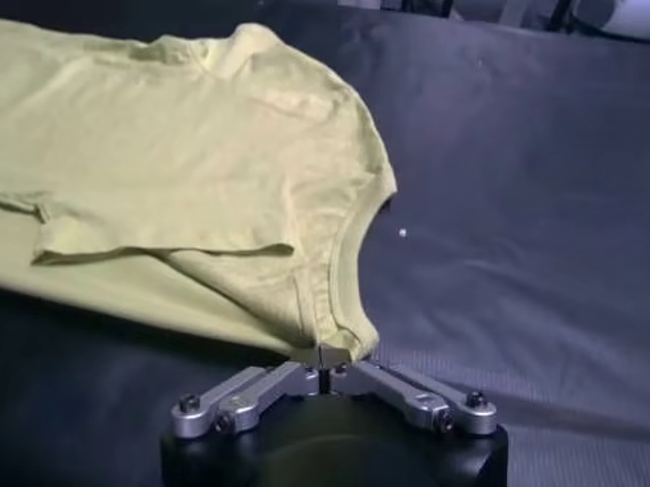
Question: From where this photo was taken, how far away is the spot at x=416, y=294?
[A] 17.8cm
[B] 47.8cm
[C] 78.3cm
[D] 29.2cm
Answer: D

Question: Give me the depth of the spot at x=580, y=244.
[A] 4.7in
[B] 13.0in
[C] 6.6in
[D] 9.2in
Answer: B

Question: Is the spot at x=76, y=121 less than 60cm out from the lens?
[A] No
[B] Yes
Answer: B

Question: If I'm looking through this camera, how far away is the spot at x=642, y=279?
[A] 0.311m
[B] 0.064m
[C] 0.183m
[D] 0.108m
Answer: A

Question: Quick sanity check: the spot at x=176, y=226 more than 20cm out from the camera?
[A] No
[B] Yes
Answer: B

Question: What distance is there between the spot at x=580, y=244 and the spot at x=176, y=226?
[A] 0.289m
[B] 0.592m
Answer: A

